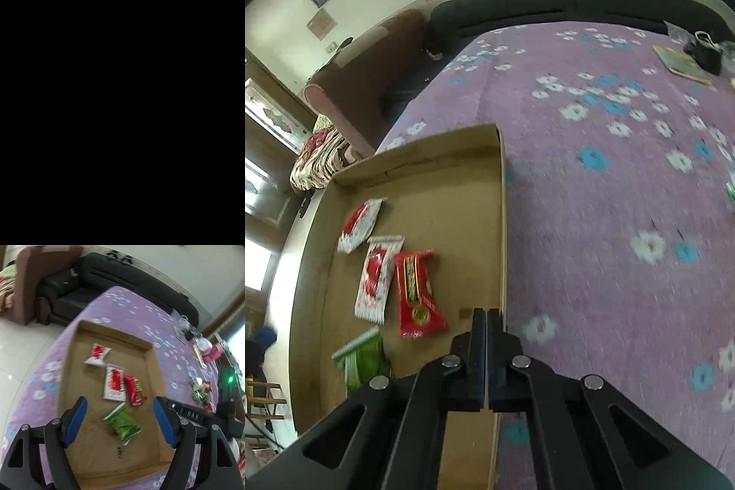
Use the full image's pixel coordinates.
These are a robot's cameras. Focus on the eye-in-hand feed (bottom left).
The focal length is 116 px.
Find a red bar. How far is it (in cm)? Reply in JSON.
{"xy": [135, 391], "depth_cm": 22.3}
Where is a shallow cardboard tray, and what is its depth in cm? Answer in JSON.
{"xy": [155, 367], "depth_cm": 27.4}
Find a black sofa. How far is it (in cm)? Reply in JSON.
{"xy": [91, 284], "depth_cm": 107.4}
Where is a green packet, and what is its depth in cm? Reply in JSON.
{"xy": [122, 422], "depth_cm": 17.4}
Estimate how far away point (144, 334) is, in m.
0.373
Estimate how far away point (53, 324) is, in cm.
109.7
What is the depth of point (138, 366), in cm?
28.1
